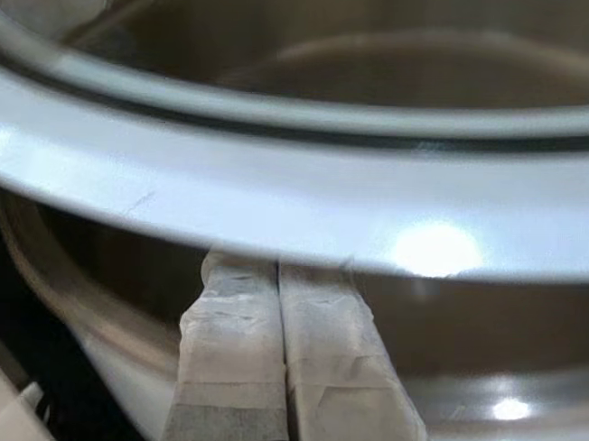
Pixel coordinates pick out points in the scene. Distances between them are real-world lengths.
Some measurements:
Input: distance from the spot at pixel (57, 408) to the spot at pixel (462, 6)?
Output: Roughly 29.0 centimetres.
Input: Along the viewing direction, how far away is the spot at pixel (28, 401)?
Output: The spot at pixel (28, 401) sits about 26.3 centimetres away.
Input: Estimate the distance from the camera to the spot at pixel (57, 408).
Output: Looks like 25.9 centimetres.
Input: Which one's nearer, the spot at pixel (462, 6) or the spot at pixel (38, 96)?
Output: Looks like the spot at pixel (38, 96).
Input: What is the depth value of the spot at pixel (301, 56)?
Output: Roughly 34.5 centimetres.
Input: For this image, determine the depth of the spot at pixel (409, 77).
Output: Estimated at 32.7 centimetres.
